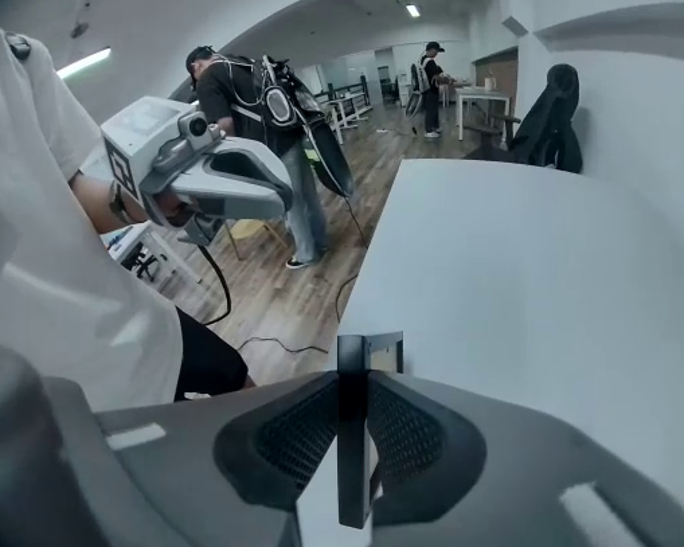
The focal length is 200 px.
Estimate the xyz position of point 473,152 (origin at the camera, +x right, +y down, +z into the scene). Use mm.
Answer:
(1061, -995, 1300)

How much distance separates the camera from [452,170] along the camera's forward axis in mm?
556

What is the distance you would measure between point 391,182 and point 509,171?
1.88 m

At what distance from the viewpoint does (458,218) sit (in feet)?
1.33

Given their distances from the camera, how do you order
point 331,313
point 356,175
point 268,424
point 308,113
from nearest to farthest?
point 268,424 → point 308,113 → point 331,313 → point 356,175

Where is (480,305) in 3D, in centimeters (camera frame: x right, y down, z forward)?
(21.5, 5.1, 27.2)

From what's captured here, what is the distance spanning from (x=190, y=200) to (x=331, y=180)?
2.966ft

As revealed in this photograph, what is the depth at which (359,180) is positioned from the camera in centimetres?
241.6

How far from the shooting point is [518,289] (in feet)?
0.87

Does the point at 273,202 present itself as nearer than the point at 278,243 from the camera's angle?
Yes

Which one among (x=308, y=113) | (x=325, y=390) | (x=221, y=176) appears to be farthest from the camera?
(x=308, y=113)

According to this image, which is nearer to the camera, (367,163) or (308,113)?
(308,113)

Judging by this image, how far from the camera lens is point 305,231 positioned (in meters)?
1.35

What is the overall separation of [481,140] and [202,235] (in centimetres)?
151.2

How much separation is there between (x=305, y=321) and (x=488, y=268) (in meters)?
1.14

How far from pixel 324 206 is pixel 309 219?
0.85m

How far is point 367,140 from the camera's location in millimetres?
3619

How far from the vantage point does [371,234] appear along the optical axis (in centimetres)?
165.8

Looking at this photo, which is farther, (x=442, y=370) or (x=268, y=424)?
(x=442, y=370)

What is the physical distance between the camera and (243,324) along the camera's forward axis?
1412 millimetres

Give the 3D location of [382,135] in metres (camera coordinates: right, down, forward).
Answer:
(0.819, -2.947, 3.724)

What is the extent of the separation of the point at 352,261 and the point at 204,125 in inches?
54.26

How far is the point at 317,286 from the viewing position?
1443mm
